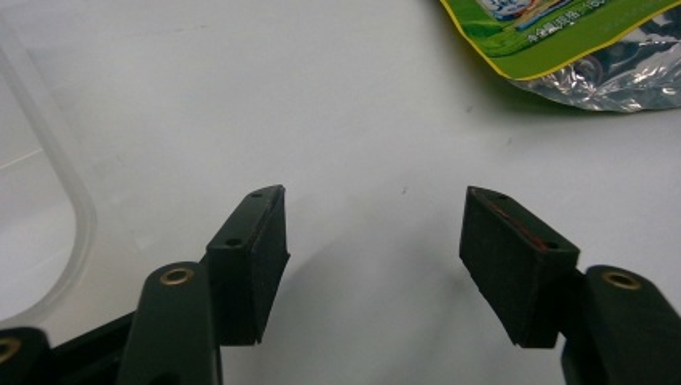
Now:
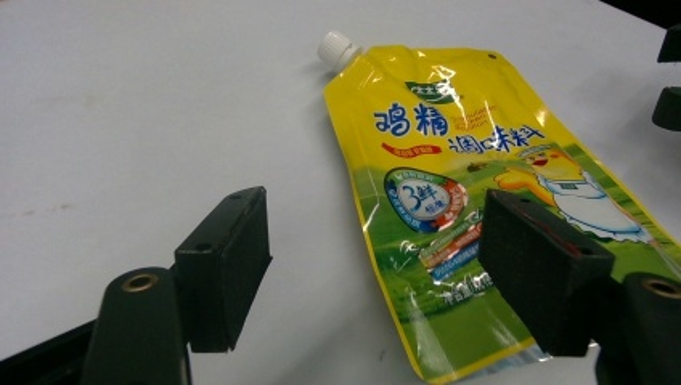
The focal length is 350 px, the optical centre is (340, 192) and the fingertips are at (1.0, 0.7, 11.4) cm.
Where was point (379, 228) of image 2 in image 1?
[465, 12]
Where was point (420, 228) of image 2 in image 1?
[503, 18]
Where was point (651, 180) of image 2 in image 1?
out of view
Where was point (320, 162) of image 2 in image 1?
out of view
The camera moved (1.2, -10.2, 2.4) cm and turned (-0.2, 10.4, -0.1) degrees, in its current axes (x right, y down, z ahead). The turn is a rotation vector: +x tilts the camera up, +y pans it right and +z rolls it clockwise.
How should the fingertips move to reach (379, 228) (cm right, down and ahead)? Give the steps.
Same point in image 1: (465, 12)
Lens distortion: small
With the camera's turn undone = (465, 12) rotated by (0.2, -10.4, 0.1) degrees = (397, 19)
Disparity in y = 19 − 228 = -209 px
Pixels from centre = 19 − 192 = -173 px
Depth = (focal length × move down − pixels from centre × move ahead) / disparity = (350 × (-10.2) − (-173) × 2.4) / (-209) = (-3570 − (-415.2)) / (-209) = -3154.8 / (-209) = 15.1 cm
Right of the camera = (x − centre x) × depth / focal length = (379 − 340) × 15.1 / 350 = 1.7 cm
Down from the camera = (y − centre y) × depth / focal length = (228 − 192) × 15.1 / 350 = 1.6 cm
From the fingertips = (right, down, depth) − fingertips = (1.7, 1.6, 15.1) − (1.0, 0.7, 11.4) = (0.7, 0.9, 3.7) cm
Is that point where the fingertips would close? no
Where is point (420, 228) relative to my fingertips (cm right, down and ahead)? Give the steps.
Same point in image 1: (503, 18)
Lens distortion: small
With the camera's turn undone = (503, 18) rotated by (0.2, -10.4, 0.1) degrees = (431, 28)
Disparity in y = 28 − 228 = -200 px
Pixels from centre = 28 − 192 = -164 px
Depth = (focal length × move down − pixels from centre × move ahead) / disparity = (350 × (-10.2) − (-164) × 2.4) / (-200) = (-3570 − (-393.6)) / (-200) = -3176.4 / (-200) = 15.9 cm
Right of the camera = (x − centre x) × depth / focal length = (420 − 340) × 15.9 / 350 = 3.6 cm
Down from the camera = (y − centre y) × depth / focal length = (228 − 192) × 15.9 / 350 = 1.6 cm
From the fingertips = (right, down, depth) − fingertips = (3.6, 1.6, 15.9) − (1.0, 0.7, 11.4) = (2.6, 0.9, 4.5) cm
Is that point where the fingertips would close? no
